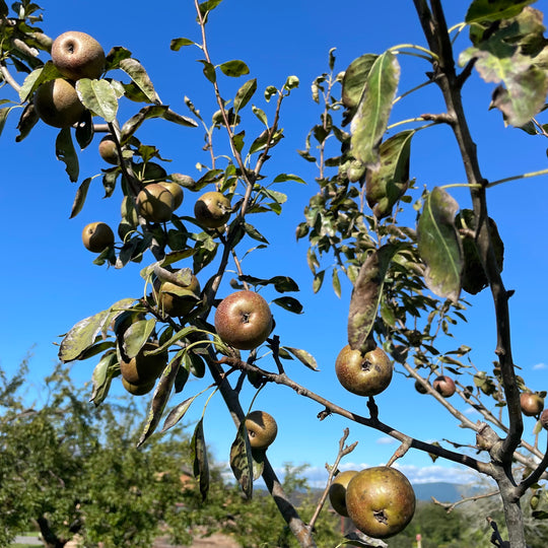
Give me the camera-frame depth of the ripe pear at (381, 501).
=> 76.5 cm
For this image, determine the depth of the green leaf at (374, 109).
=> 56.2 cm
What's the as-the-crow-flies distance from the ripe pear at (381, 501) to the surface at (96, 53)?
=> 55.6 cm
